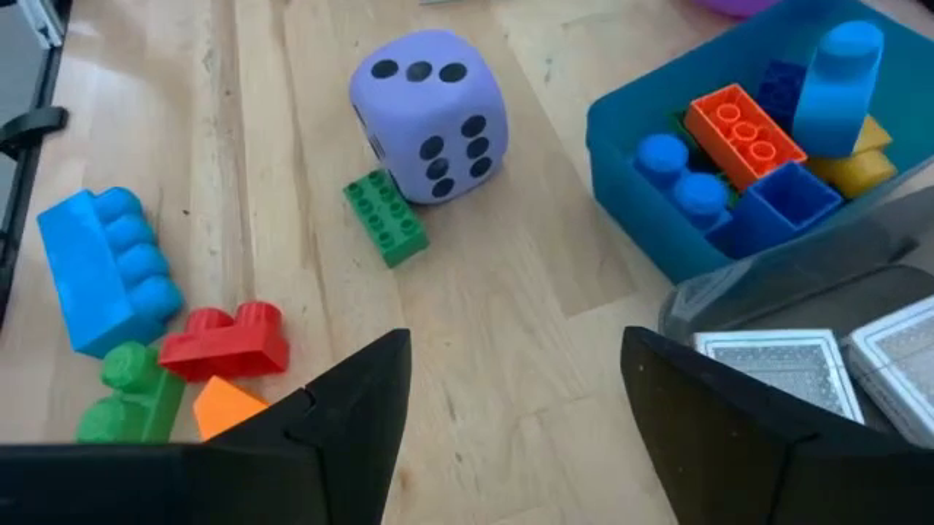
Query: If the camera image is displayed rotated a half-turn, which side, right or left, would the small green plastic brick near x=387, y=218 be on relative to the blue brick near x=118, y=290?
Result: Left.
Query: To get the blue brick near x=118, y=290 sliding away from the die near x=426, y=96, which side of it do I hit, left or right, camera view?
Result: Right.
